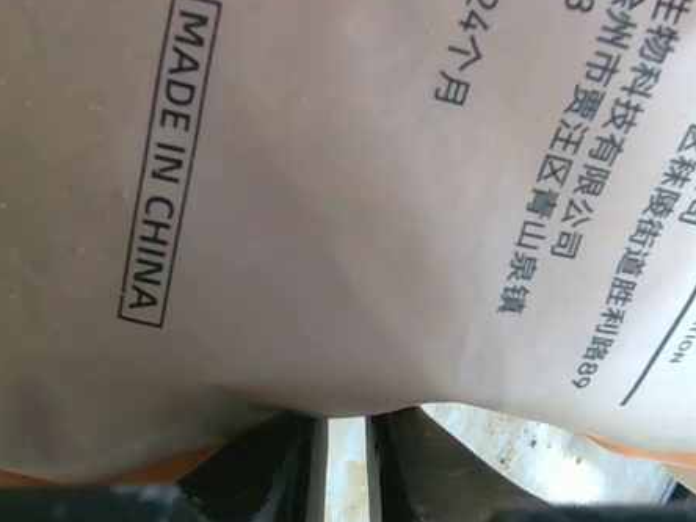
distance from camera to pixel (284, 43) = 7 centimetres
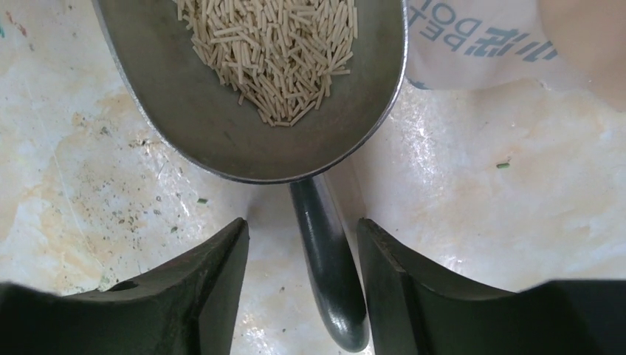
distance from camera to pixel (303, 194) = 12 centimetres
